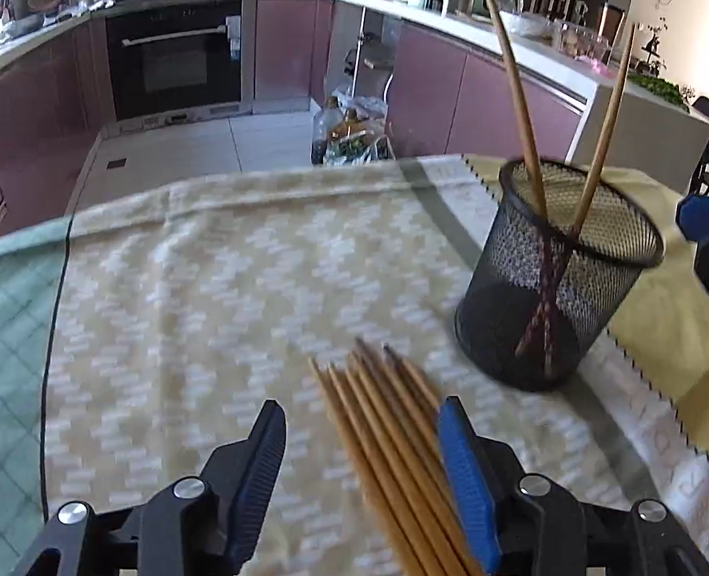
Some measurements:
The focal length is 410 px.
The camera depth at the spot at x=419, y=23 is 1080 mm.
Comparing the spot at x=240, y=404 and the spot at x=249, y=452, the smaller distance from the camera belongs to the spot at x=249, y=452.
The spot at x=23, y=185 sits 924 mm from the camera.
The distance from the camera to the spot at x=183, y=493 is 72 mm.
Seen from the camera, the spot at x=160, y=69 lies at a depth of 1860 mm.
The camera is separated from the spot at x=388, y=3 by 1189 mm.
The spot at x=23, y=185 lies at a distance from the spot at x=240, y=404 of about 1268 mm.
